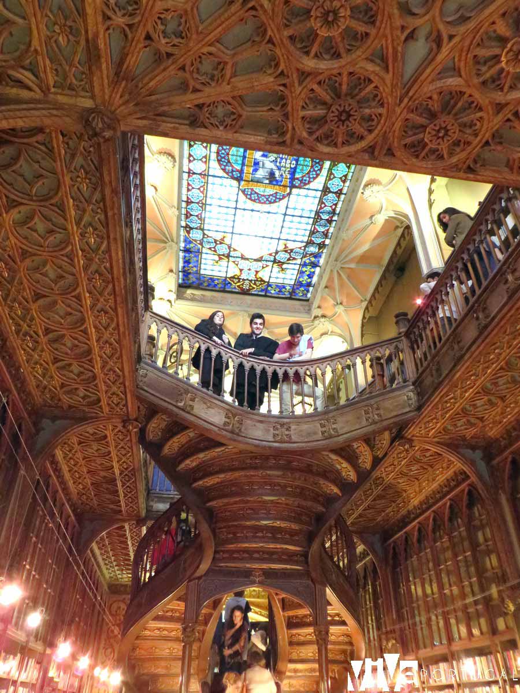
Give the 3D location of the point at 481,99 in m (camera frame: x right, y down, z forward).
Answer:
(1.53, -1.70, 3.42)

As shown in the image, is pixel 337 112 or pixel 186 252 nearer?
pixel 337 112

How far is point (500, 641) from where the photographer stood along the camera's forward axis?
648 centimetres

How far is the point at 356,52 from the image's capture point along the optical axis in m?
3.10

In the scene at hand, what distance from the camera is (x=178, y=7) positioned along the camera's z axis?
9.18 feet

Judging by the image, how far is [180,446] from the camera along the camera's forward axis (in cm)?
693

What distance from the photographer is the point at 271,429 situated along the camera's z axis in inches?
260

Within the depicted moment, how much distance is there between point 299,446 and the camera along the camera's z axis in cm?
651

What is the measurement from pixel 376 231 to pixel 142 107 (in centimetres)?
992

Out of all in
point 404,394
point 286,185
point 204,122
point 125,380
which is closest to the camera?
point 204,122

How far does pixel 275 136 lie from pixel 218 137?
411mm

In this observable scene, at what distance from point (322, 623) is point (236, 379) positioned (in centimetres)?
444

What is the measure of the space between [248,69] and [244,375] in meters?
4.79

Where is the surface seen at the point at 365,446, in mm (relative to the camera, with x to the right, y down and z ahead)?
(1479, 1398, 6965)

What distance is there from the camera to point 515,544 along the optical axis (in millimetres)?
6289

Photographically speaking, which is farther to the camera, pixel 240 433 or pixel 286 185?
pixel 286 185

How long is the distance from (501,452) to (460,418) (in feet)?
3.02

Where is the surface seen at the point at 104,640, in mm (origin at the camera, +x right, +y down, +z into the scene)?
(-3974, 7499, 12672)

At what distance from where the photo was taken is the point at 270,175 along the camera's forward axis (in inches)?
449

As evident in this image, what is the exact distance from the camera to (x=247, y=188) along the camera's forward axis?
38.2ft

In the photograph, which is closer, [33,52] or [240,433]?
[33,52]

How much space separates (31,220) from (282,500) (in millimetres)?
5216

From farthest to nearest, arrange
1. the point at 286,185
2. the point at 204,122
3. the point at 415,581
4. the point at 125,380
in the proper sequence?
1. the point at 286,185
2. the point at 415,581
3. the point at 125,380
4. the point at 204,122
